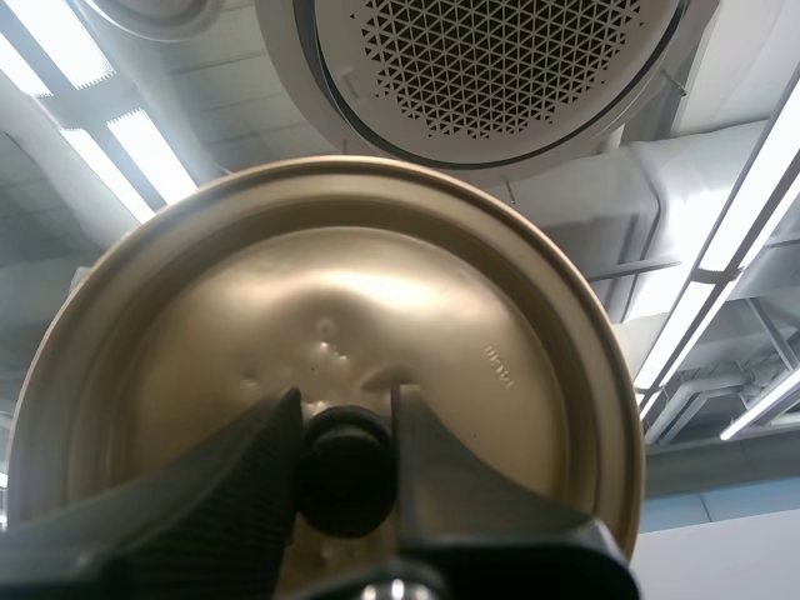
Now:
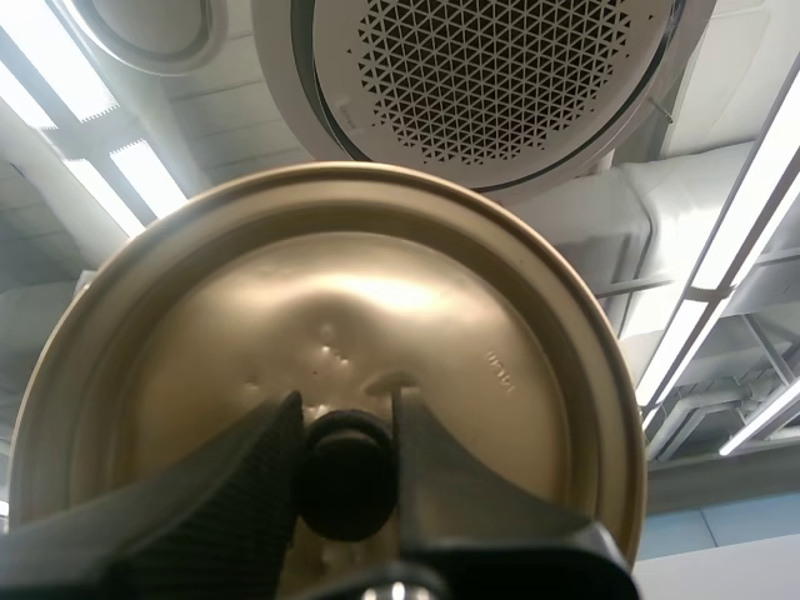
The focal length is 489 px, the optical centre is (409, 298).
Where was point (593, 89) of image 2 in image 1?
[604, 59]
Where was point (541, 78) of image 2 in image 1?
[551, 47]
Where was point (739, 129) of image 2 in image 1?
[752, 107]
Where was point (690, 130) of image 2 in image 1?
[702, 108]
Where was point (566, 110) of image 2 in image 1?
[576, 82]
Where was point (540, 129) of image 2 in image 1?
[548, 101]
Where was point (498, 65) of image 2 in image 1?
[506, 33]
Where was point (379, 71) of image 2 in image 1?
[383, 38]
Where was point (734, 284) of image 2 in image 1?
[742, 266]
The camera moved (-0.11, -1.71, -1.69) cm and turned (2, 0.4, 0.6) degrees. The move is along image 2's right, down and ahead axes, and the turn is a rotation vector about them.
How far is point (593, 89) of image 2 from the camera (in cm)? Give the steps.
Same point in image 1: (604, 59)
Lens distortion: small
Without the rotation = (604, 59) rotated by (-2, -0.4, -0.6) degrees = (595, 78)
Shift in y = 78 - 89 = -11 px
Pixels from centre = 78 - 298 = -220 px
Depth = (focal length * move down - pixels from centre * move ahead) / shift = (489 * (-1.71) - (-220) * (-1.69)) / (-11) = (-836.19 - 371.8) / (-11) = -1207.99 / (-11) = 109.8 cm
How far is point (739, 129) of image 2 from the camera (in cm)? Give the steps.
Same point in image 1: (752, 107)
Lens distortion: small
Without the rotation = (752, 107) rotated by (-2, -0.4, -0.6) degrees = (741, 124)
Shift in y = 124 - 129 = -5 px, too small to triangulate
Estimated depth ~ 186.3 cm
